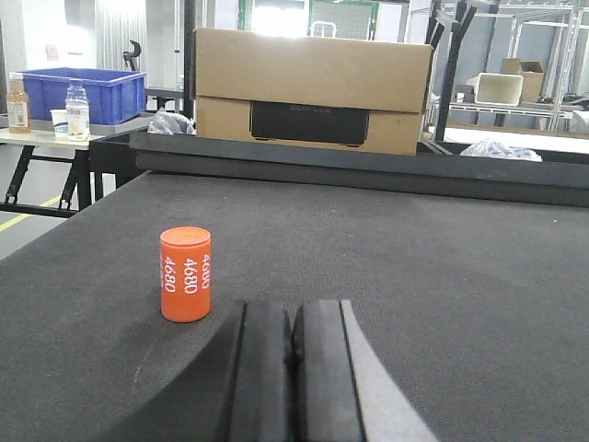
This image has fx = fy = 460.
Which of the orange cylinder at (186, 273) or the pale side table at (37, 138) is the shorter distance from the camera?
the orange cylinder
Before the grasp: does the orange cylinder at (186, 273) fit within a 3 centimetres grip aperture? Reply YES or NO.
NO
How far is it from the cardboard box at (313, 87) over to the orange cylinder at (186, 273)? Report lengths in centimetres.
about 59.4 centimetres
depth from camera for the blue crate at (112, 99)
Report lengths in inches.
about 60.3 inches
